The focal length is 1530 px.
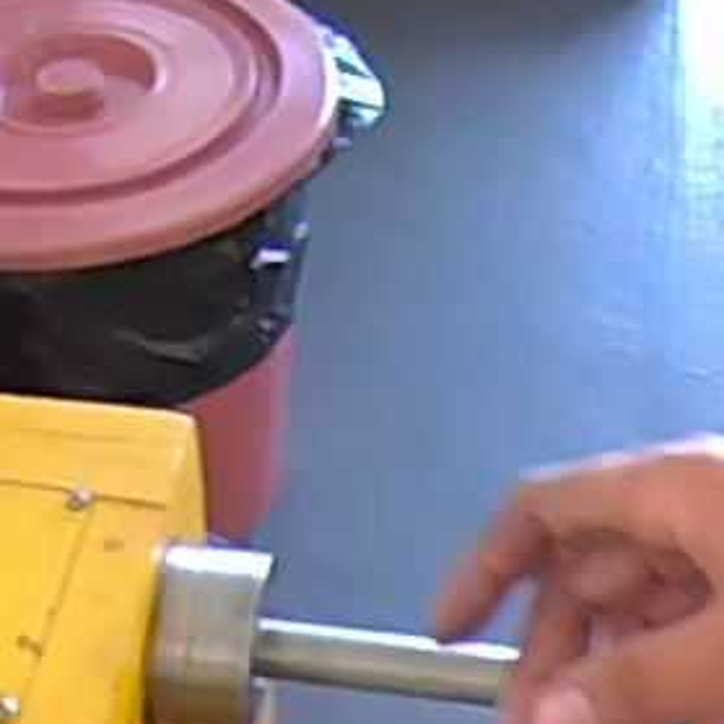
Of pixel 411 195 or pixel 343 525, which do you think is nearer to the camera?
pixel 343 525

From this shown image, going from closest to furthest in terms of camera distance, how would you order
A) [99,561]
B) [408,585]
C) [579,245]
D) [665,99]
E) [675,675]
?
[675,675], [99,561], [408,585], [579,245], [665,99]

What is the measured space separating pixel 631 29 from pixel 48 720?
77.86 inches

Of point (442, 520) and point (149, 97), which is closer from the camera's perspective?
point (149, 97)

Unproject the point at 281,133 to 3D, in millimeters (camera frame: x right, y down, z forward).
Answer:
(-72, -204, 1369)

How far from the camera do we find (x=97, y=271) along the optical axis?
1252mm

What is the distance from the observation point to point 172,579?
28.39 inches

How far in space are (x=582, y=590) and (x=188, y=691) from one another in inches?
12.78

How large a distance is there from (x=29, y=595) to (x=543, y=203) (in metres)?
1.485

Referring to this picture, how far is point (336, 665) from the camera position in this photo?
72.2 cm

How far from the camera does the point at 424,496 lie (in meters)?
1.721

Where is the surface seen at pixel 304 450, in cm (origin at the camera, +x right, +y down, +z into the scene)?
(-6.3, 9.8, 169.7)

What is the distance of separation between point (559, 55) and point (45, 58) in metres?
1.049

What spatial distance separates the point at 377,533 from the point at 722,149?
2.767 ft

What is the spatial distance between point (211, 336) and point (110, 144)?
19.6cm

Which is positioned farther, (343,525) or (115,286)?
(343,525)

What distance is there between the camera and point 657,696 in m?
0.364

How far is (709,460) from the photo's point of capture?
1.244ft

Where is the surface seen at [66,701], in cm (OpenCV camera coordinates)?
(-12.4, 14.2, 63.2)

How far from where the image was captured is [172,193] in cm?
130.9

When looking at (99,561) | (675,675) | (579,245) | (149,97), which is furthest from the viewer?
(579,245)

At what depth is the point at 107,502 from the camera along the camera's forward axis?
2.320 feet

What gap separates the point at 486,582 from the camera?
413 millimetres
